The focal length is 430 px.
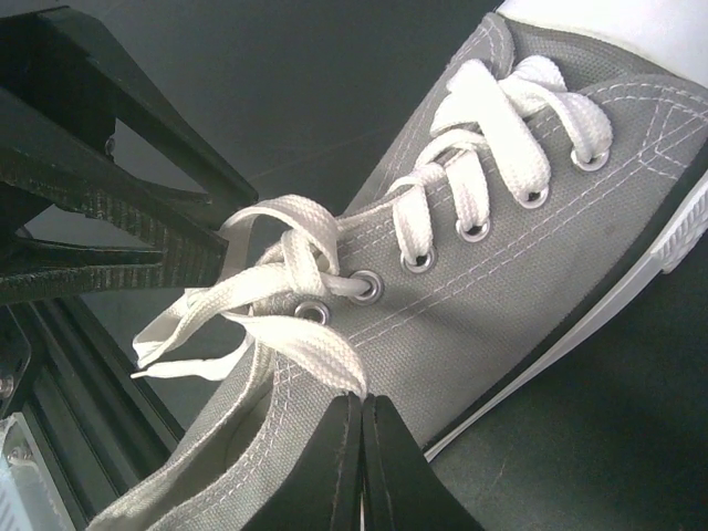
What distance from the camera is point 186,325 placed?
123mm

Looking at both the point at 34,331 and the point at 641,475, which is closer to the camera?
the point at 641,475

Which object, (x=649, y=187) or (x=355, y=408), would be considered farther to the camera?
(x=649, y=187)

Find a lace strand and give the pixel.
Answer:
(304, 350)

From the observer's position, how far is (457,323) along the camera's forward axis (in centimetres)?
11.7

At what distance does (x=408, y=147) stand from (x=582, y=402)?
0.096m

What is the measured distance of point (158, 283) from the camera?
12.3 cm

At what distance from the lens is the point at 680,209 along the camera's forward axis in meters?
0.110

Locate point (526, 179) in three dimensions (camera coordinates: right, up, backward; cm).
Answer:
(4.3, 2.1, -10.6)

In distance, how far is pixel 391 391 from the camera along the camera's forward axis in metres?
0.119

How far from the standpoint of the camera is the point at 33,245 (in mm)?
126

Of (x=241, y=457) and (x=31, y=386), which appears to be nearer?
(x=241, y=457)

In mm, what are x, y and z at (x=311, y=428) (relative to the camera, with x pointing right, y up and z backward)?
(-11, -46, -122)

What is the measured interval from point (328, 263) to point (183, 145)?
0.215 ft

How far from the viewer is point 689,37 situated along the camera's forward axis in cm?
10.3

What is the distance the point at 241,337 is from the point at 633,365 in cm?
16.4

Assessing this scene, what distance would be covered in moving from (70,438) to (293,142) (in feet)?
0.772

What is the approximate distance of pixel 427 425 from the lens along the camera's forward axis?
123mm
